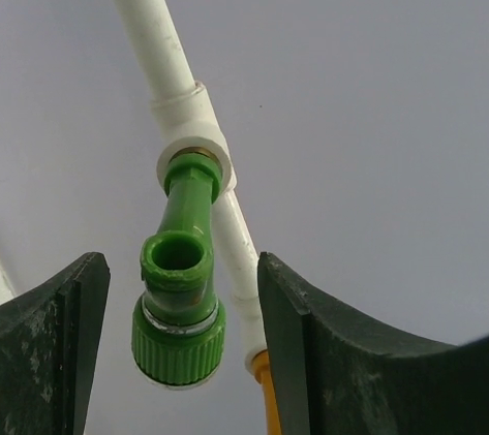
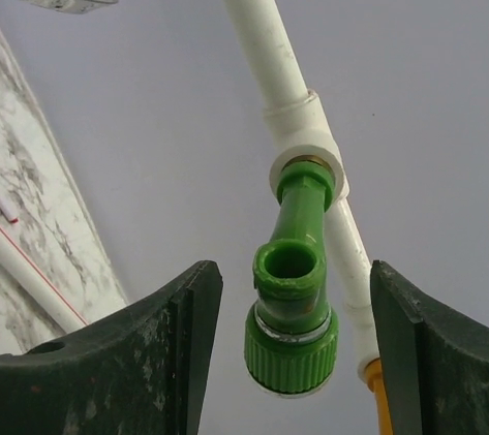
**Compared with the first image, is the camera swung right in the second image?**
no

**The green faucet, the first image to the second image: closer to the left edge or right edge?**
right edge

